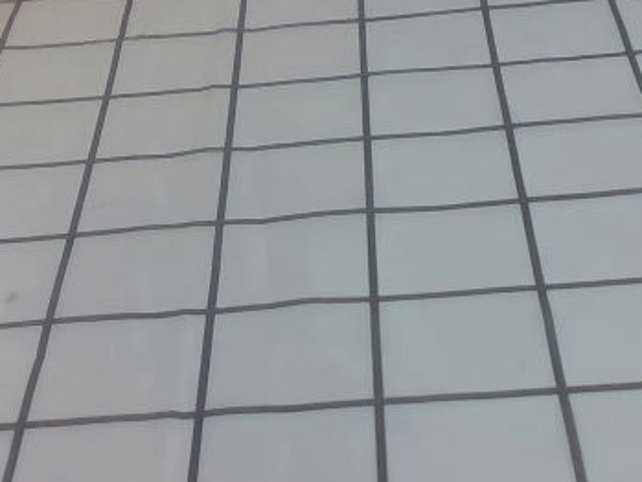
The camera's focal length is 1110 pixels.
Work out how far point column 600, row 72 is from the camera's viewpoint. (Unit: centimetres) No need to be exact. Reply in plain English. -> The distance from the camera to point column 600, row 72 is 39cm.
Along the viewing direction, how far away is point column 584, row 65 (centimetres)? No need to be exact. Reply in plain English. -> Measured from the camera, point column 584, row 65 is 40cm away.
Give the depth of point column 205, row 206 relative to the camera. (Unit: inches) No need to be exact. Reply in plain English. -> From the lens, point column 205, row 206 is about 14in away.
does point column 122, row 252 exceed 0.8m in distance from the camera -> no
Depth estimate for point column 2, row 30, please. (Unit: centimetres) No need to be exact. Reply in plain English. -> The z-distance from the camera to point column 2, row 30 is 46cm.
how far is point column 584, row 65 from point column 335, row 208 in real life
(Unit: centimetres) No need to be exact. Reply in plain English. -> The segment joining point column 335, row 208 and point column 584, row 65 has a length of 11cm.
